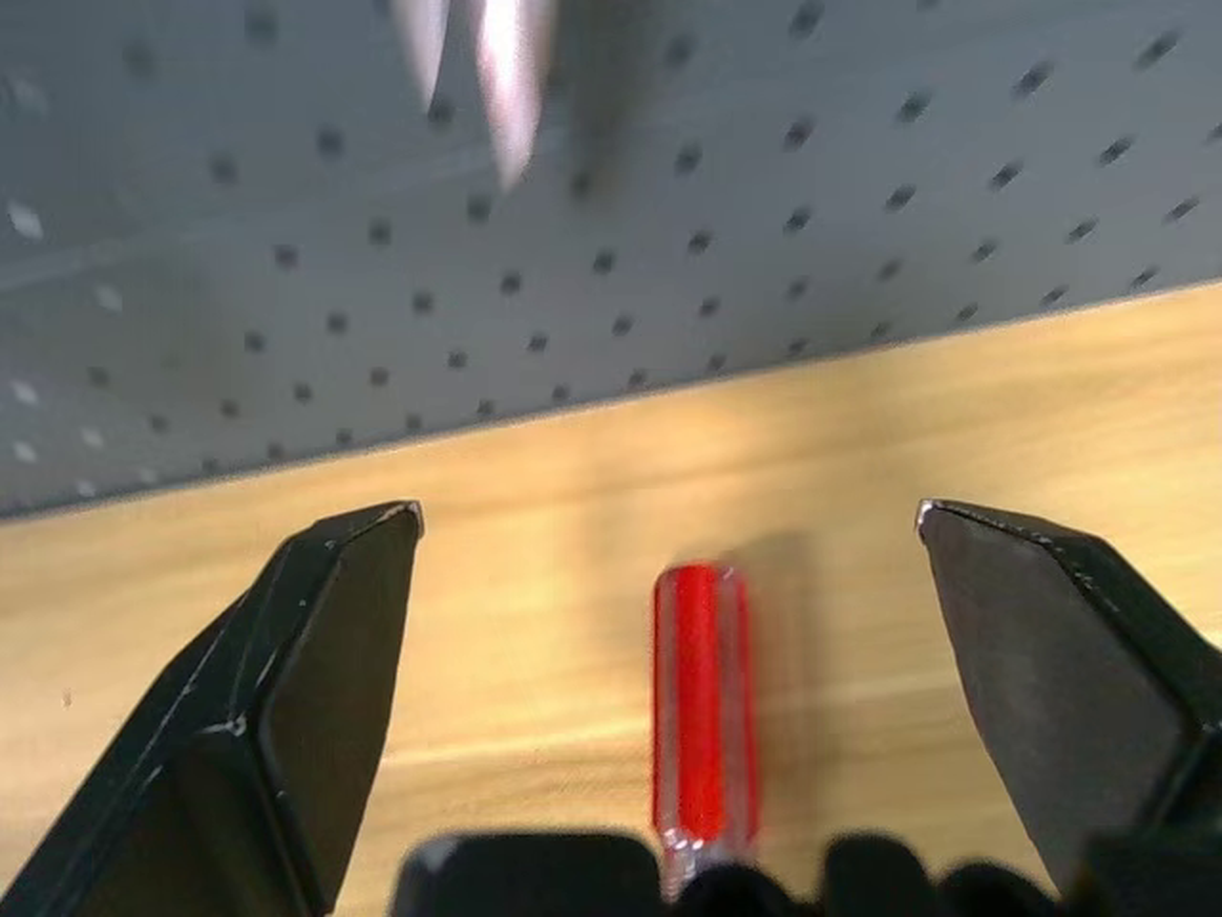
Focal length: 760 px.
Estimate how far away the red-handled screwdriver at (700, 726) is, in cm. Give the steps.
Actual span ≈ 2.4 cm
Opposite edges: (654, 728), (755, 724)
Apparent span = √((755 − 654)² + (728 − 724)²) = 101 px
Depth = focal length × actual span / apparent span = 760 × 2.4 / 101 = 18.1 cm
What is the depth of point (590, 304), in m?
0.193
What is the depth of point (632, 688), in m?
0.191
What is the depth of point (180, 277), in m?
0.177
